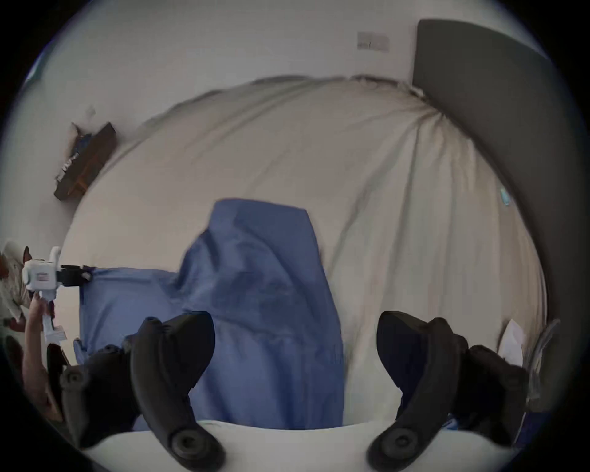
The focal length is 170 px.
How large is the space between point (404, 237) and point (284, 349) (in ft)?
0.707

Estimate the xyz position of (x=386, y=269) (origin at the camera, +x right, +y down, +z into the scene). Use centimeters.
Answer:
(11.7, 4.1, 20.1)

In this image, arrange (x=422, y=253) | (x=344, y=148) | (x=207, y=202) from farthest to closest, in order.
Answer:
(x=344, y=148) > (x=207, y=202) > (x=422, y=253)

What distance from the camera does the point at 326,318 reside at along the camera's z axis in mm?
184

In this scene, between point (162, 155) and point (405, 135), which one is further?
point (162, 155)

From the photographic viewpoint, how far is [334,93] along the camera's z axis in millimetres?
505

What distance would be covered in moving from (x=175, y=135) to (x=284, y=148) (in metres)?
0.487

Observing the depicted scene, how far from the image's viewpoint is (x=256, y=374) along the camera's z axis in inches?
6.00

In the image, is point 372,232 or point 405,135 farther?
point 405,135

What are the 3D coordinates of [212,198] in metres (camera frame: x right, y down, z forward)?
(-0.149, -0.069, 0.290)

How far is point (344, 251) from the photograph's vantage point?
8.60 inches

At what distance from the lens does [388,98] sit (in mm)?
488

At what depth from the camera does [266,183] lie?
290 millimetres

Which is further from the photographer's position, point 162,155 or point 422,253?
point 162,155

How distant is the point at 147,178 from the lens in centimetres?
37.4

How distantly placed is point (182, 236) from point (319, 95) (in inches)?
25.10

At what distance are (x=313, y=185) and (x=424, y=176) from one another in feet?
0.743

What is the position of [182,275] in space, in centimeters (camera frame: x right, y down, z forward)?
(-16.2, 5.6, 21.6)

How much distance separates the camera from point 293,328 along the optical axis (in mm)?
187

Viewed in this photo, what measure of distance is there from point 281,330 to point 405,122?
0.597 meters

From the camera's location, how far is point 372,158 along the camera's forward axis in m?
0.299

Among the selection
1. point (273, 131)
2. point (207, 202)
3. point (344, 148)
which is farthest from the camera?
point (273, 131)

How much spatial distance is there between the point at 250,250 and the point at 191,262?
0.090 meters
